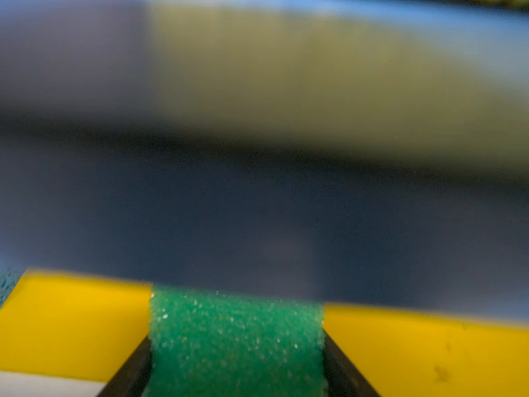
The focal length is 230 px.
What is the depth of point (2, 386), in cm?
11.1
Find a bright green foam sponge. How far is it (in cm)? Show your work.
Position in the image: (237, 350)
Endpoints: (151, 347), (323, 347)
Span in the image = 323 - 151 = 172 px
Actual span ≈ 5.8 cm
Depth = focal length · actual span / span in the image = 230 · 5.8 / 172 = 7.8 cm
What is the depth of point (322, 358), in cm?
7.5
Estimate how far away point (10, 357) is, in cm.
10.8
